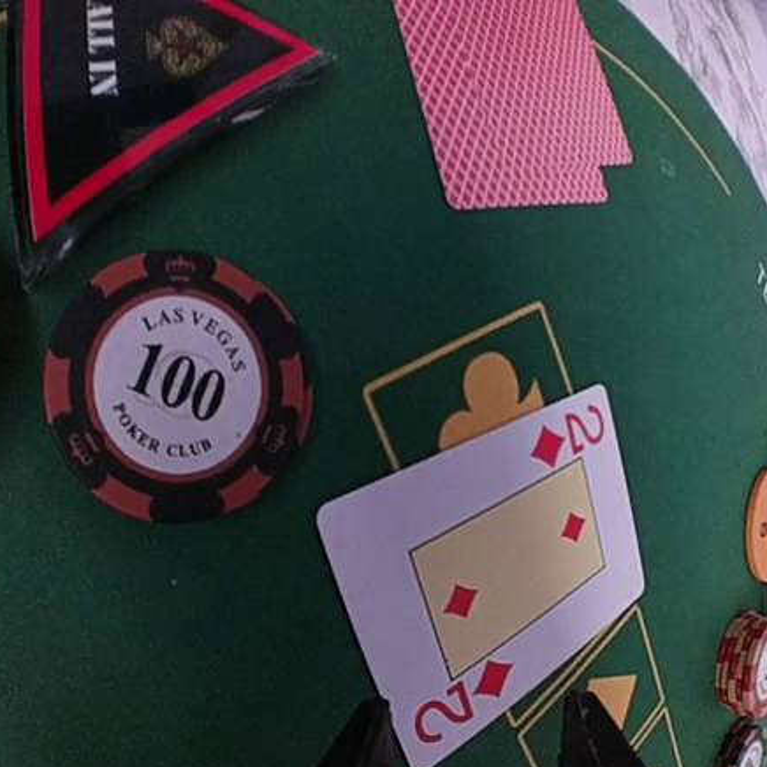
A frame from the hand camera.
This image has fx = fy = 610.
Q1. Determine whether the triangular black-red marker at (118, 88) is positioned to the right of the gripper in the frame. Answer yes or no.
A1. no

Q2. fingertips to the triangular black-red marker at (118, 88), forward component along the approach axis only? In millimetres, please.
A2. approximately 25 mm

